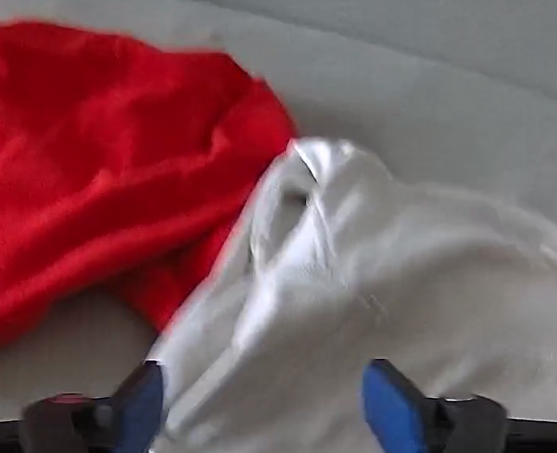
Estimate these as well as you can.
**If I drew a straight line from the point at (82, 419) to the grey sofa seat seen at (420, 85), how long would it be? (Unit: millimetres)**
486 mm

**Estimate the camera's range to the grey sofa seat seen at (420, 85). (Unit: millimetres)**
522 mm

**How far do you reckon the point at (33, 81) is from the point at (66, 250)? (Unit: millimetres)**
144 mm

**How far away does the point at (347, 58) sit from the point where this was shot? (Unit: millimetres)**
538 mm

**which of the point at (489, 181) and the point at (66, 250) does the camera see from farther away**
the point at (489, 181)

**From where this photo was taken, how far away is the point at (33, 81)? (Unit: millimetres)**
321 mm

